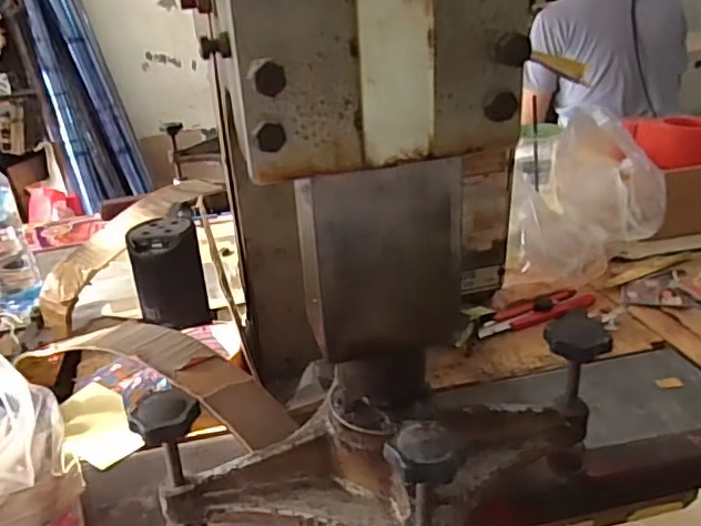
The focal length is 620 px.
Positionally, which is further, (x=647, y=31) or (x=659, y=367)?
(x=647, y=31)

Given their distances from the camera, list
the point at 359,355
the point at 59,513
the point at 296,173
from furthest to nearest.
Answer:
the point at 59,513
the point at 359,355
the point at 296,173

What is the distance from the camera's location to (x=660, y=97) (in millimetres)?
1806

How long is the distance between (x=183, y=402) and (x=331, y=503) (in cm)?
9.7

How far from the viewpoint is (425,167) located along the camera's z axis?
27.7cm

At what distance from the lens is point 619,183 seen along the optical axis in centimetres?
83.9

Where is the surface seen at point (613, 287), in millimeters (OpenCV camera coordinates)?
(322, 31, 789)

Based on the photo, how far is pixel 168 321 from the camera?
662 millimetres

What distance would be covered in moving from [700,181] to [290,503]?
0.815 meters

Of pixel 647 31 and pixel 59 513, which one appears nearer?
pixel 59 513

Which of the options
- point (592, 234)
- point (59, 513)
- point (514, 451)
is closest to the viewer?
point (514, 451)

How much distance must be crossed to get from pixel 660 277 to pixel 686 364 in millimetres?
176

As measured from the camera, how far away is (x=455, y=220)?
0.963ft

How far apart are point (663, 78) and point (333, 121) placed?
6.062ft

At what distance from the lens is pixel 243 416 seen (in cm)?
42.6

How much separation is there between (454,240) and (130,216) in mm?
578

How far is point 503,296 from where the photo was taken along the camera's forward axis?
76.8 centimetres

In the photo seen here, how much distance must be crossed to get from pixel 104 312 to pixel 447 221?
616mm

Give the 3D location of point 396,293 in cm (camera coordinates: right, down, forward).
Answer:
(2.2, 1.5, 30.1)

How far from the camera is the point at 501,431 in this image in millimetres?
376

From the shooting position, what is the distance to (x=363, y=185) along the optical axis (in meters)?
0.275

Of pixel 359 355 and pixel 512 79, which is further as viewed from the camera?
pixel 359 355

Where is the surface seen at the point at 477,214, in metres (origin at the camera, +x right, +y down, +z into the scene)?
(0.120, -0.046, 0.604)
